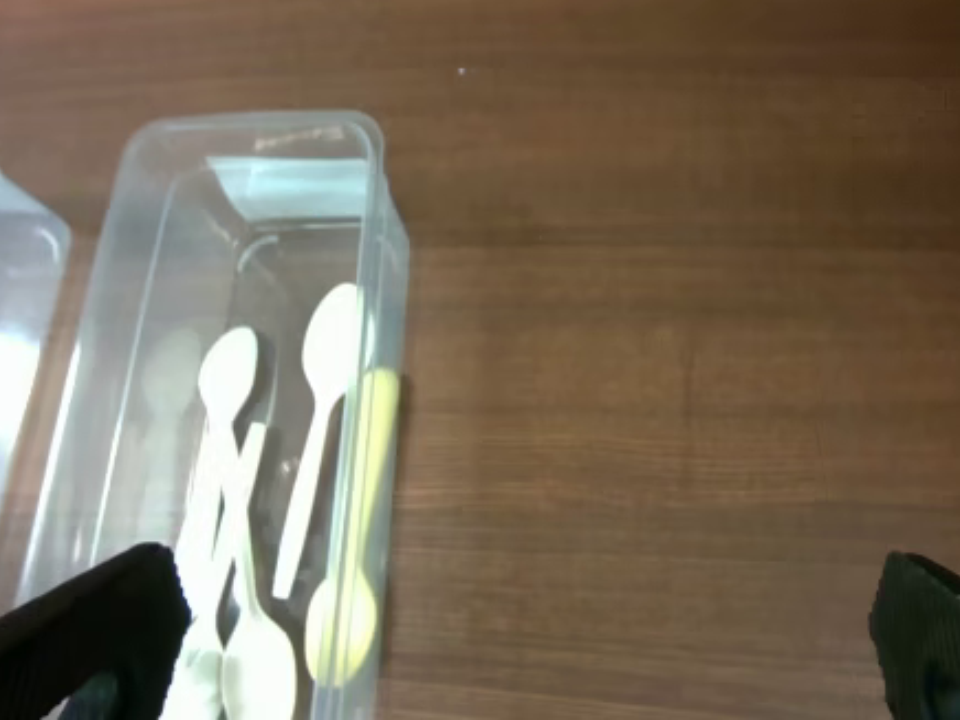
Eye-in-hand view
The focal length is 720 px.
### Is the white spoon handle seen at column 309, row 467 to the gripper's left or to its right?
left

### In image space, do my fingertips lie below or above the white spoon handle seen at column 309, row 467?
below

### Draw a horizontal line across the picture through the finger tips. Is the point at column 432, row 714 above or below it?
below

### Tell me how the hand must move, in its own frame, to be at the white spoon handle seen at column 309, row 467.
0.120 m left / 0.162 m down / 0.247 m forward

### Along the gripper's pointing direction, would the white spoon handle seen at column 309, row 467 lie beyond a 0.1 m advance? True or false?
true

